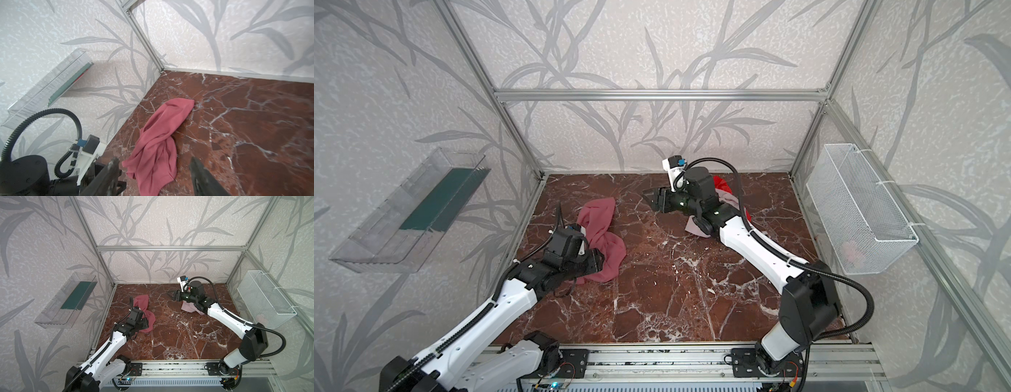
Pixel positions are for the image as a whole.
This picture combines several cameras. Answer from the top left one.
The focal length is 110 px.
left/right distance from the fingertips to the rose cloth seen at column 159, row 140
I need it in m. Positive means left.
-0.028
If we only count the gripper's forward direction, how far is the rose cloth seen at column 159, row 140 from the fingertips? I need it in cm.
22.6
